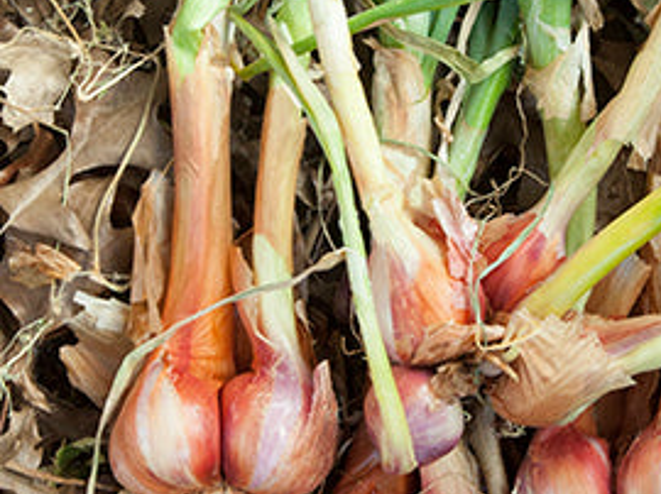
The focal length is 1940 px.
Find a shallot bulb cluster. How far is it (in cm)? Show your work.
Position in the image: (197, 314)
Opposite edges: (211, 40), (231, 485)
Size in pixels = sqrt((231 - 211)**2 + (485 - 40)**2) = 445 px
Physical size ~ 13.2 cm
Distance = focal length * physical size / size in pixels = 1940 * 13.2 / 445 = 57.5 cm
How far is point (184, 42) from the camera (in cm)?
57.7
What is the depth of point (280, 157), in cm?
58.2
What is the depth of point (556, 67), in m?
0.589
